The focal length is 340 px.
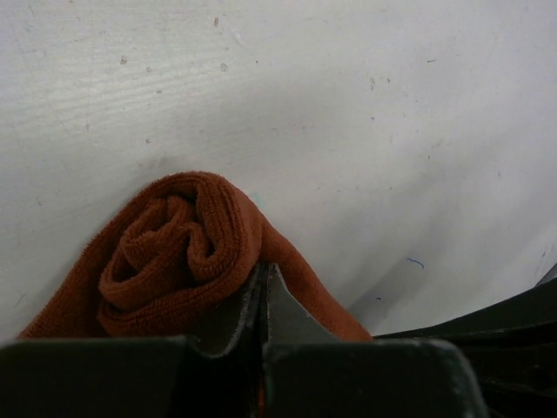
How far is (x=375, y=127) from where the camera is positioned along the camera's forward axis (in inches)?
8.26

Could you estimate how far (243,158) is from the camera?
16.2 cm

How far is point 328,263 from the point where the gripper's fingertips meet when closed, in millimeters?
65

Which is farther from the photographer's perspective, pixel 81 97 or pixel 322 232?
pixel 322 232

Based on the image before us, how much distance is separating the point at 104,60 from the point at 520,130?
35.5 cm

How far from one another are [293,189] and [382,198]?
72 millimetres

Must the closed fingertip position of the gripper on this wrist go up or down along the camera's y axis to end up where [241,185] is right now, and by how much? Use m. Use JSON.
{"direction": "up", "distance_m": 0.037}

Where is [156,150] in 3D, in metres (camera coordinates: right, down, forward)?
(-0.053, -0.025, 0.139)

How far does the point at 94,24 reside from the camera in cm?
12.2

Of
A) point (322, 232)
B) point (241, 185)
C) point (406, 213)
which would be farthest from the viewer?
point (406, 213)

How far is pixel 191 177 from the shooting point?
0.134m

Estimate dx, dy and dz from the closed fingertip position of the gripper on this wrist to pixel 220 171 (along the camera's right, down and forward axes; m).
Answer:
(-0.021, -0.043, 0.009)

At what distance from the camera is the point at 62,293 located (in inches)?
4.84

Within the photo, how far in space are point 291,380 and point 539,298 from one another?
0.160 m

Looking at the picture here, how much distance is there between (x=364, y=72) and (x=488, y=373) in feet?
0.541

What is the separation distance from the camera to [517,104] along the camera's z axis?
31.2cm

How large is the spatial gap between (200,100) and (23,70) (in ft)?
0.202

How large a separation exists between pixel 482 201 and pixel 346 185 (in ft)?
0.558

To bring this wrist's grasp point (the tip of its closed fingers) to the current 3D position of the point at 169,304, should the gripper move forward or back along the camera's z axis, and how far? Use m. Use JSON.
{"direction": "back", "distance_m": 0.031}

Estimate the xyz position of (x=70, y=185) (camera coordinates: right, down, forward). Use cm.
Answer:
(-7.9, -1.0, 12.4)

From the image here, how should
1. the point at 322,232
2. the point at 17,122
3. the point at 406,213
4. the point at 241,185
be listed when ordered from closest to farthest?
the point at 17,122, the point at 241,185, the point at 322,232, the point at 406,213

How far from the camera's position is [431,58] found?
23.1cm

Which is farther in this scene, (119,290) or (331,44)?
(331,44)

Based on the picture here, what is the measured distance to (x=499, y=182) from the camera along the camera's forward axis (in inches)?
12.28

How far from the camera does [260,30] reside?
0.158 meters

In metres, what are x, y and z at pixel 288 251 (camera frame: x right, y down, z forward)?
(0.002, 0.018, 0.159)
